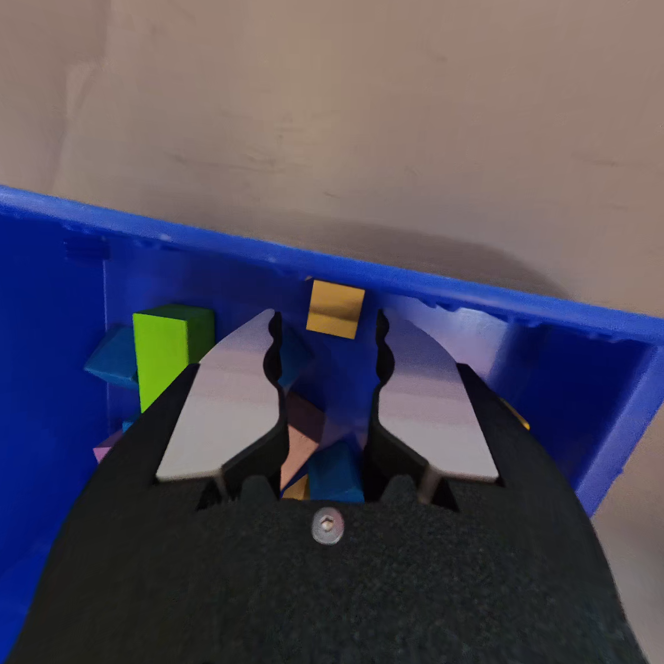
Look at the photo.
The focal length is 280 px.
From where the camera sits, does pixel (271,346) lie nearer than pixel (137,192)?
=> yes
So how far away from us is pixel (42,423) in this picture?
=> 6 inches
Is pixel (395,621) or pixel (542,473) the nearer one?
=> pixel (395,621)
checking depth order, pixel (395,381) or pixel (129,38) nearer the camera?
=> pixel (395,381)
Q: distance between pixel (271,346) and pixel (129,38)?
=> 7 inches
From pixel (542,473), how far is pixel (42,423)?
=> 9 inches
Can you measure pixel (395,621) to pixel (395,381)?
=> 2 inches
